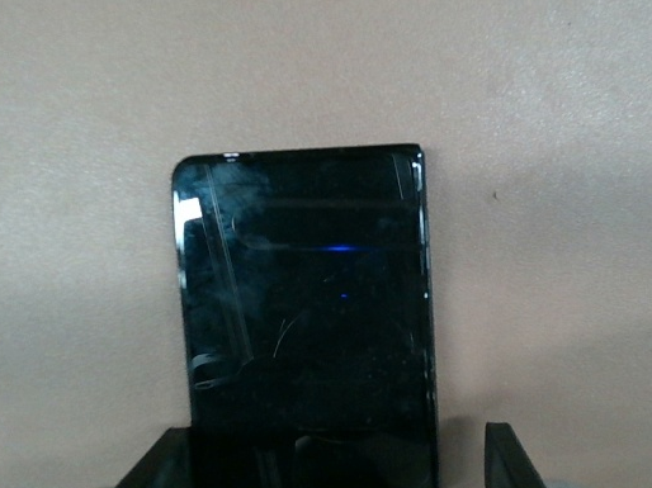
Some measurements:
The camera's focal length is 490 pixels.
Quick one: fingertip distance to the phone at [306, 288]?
Approximately 0.059 metres
